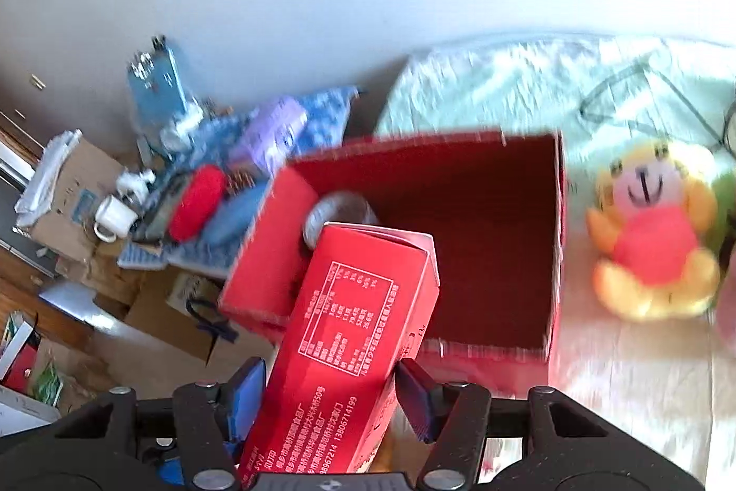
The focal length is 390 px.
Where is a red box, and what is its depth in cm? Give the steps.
Pixel: (369, 292)
Edges: (282, 341), (393, 380)
Apparent span = sqrt((393 - 282)^2 + (380 - 341)^2) = 118 px
Real span: about 3.9 cm
Distance = focal length * real span / apparent span = 390 * 3.9 / 118 = 12.9 cm
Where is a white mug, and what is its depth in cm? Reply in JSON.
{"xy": [115, 218], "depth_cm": 91.0}
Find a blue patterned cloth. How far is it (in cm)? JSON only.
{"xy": [328, 109], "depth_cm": 71.5}
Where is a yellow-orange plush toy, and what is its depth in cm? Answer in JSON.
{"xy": [649, 218], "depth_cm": 25.4}
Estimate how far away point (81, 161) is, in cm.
105.5
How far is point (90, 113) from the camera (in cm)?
131.7
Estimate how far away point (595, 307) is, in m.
0.314
